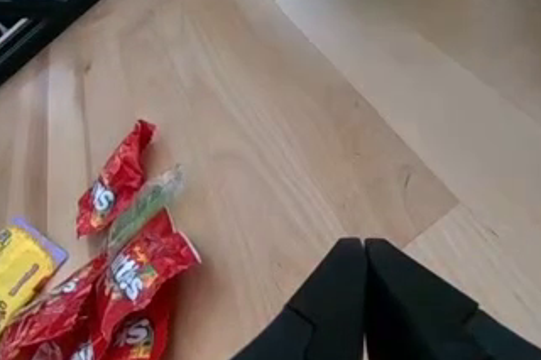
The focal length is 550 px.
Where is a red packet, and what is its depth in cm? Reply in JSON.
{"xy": [103, 200], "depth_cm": 36.0}
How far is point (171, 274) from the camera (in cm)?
27.4
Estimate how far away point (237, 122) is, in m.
0.35
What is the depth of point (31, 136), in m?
0.53
